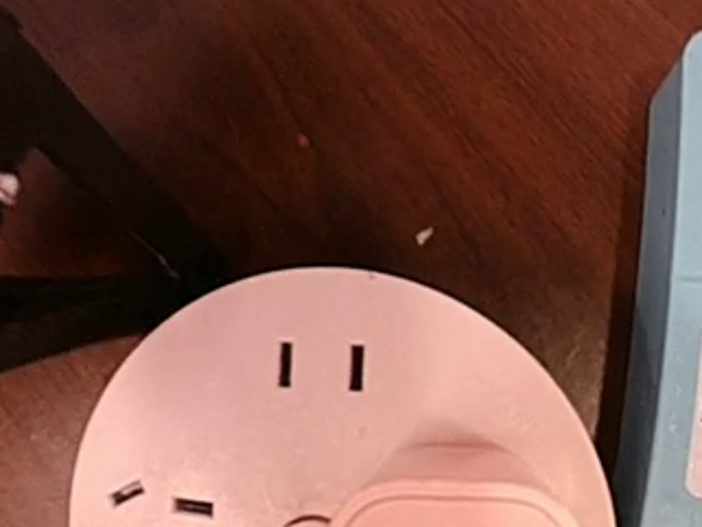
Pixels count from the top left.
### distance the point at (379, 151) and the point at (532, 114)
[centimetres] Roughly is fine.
4

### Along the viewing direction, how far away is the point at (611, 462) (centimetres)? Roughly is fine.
16

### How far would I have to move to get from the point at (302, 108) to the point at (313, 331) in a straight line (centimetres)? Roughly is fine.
8

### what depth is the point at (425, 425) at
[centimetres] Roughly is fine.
12

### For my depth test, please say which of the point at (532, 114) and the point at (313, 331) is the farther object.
point at (532, 114)

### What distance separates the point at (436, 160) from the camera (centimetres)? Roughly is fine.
18

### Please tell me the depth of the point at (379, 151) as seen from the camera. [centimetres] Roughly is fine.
18

